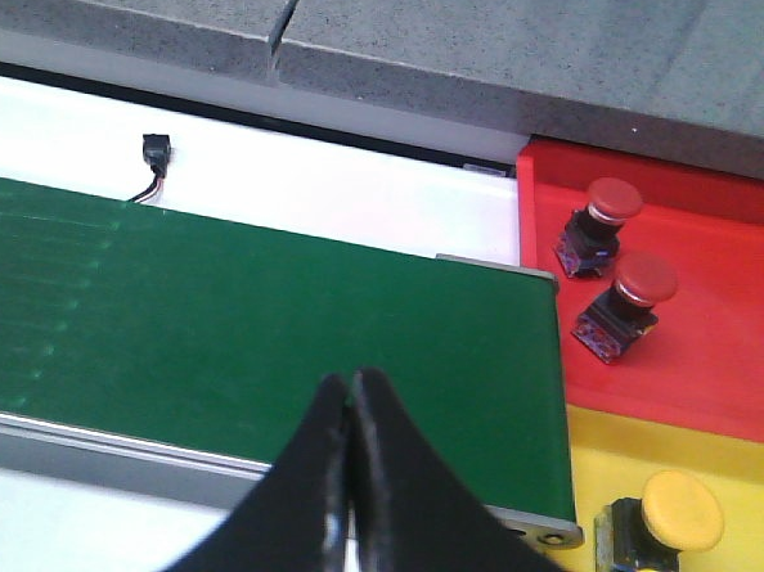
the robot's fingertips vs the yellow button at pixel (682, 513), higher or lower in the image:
higher
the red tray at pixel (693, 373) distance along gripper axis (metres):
0.284
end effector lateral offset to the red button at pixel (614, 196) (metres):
0.177 right
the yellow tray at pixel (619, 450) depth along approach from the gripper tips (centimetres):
22.6
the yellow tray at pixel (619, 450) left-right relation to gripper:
right
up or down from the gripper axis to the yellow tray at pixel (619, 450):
down
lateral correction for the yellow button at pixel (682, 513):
right
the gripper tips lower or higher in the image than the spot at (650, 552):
higher
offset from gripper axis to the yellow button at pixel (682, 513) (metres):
0.152 right; 0.149 down
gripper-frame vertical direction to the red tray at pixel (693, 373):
down
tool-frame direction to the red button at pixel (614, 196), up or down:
down
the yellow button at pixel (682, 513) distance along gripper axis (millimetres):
139
